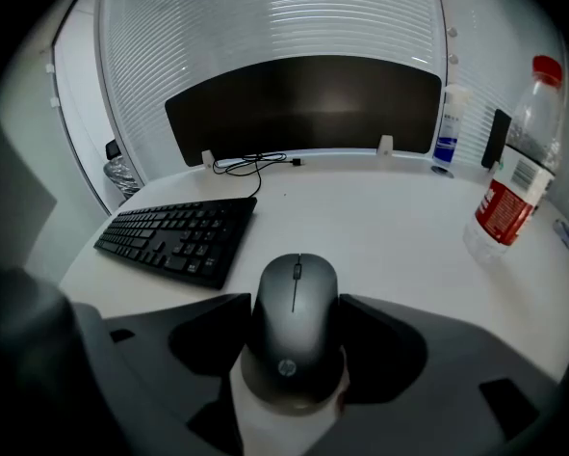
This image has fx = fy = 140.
Input: Can you measure the mouse at (x=297, y=317) to point (x=301, y=243)? Tell me briefly.
Output: Best guess: 3.4 inches.
Input: Of point (x=386, y=126) and the mouse at (x=297, y=317), which one is farther from the camera? Answer in a sentence.
Output: Point (x=386, y=126) sits farther back.
Input: What's the camera depth reading for point (x=301, y=243)? Tell me briefly.
Output: About 6.1 inches from the camera.
Input: distance from camera to point (x=269, y=308)? Tell me briefly.
Output: Close to 3.4 inches.
Input: Could you check which is nearer to the camera, point (x=323, y=340) or point (x=248, y=288)? Tell me briefly.
Output: Going with point (x=323, y=340).
Input: How far back from the lens is point (x=171, y=286)? Tell me briefly.
Output: Estimated at 5.2 inches.
Input: Depth of point (x=246, y=191) from the viewer? Answer in a sentence.
Output: It's about 10.3 inches away.
Input: From point (x=323, y=340), how far is point (x=386, y=126)? Answer in a sentence.
Output: It's about 18.1 inches.
